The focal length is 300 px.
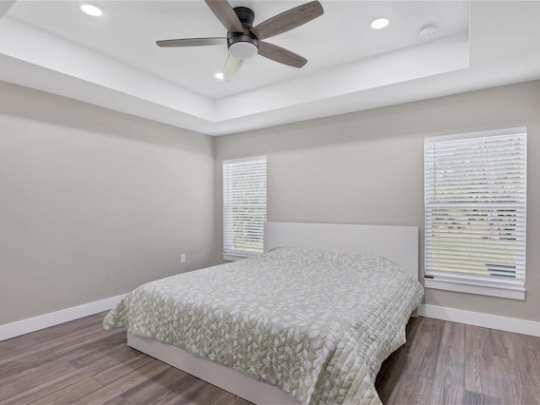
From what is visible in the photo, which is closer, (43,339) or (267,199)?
(43,339)

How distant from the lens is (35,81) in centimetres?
289

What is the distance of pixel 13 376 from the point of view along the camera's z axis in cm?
224

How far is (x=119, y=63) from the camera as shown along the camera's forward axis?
3158 millimetres

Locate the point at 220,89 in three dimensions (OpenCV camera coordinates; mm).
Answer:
(-641, -1449, 3921)

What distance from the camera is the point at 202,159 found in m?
4.94

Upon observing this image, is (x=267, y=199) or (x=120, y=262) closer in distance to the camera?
(x=120, y=262)

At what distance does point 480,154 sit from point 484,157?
4 cm

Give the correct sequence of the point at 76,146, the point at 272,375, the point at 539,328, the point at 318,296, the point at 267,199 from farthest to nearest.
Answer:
the point at 267,199 → the point at 76,146 → the point at 539,328 → the point at 318,296 → the point at 272,375

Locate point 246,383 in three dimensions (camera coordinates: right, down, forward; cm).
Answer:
(-15, 116, 194)

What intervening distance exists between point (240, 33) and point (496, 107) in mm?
2602

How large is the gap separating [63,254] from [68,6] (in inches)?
93.0

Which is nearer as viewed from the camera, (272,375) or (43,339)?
(272,375)

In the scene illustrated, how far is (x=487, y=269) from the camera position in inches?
119

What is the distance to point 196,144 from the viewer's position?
4816 millimetres

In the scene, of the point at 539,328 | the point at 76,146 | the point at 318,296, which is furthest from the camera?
the point at 76,146

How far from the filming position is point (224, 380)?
80.5 inches

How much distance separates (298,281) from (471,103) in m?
2.54

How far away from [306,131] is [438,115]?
5.25 feet

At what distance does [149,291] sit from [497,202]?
334cm

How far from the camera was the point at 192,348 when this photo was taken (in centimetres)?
215

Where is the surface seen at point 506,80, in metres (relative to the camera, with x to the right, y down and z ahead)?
(2.22, -1.15, 2.84)

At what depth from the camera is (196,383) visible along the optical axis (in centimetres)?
213
